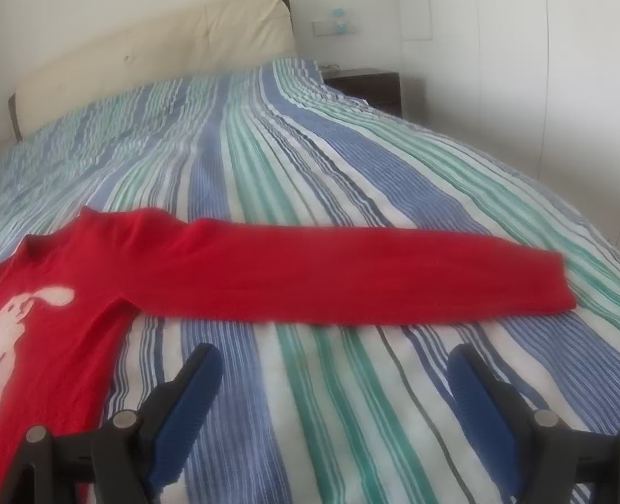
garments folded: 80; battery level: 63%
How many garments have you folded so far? I have folded 80 garments so far.
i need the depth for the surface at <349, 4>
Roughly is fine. 1.49 m.
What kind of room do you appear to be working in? A bedroom
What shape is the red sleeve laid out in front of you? The sleeve is a long, narrow strip that tapers slightly toward the cuff.
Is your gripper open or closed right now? It is open
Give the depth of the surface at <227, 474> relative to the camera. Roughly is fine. 0.14 m.
